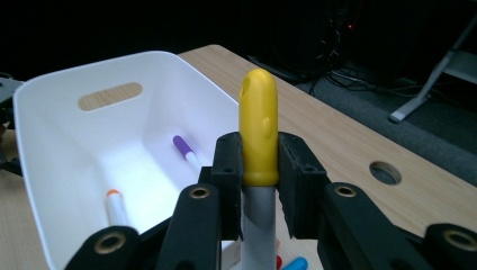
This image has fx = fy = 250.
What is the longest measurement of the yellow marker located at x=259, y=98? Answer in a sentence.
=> Measured end to end, the yellow marker located at x=259, y=98 is approximately 2 inches.
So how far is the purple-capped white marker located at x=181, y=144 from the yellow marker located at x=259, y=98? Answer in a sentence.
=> The vector from the purple-capped white marker located at x=181, y=144 to the yellow marker located at x=259, y=98 has a length of 12 inches.
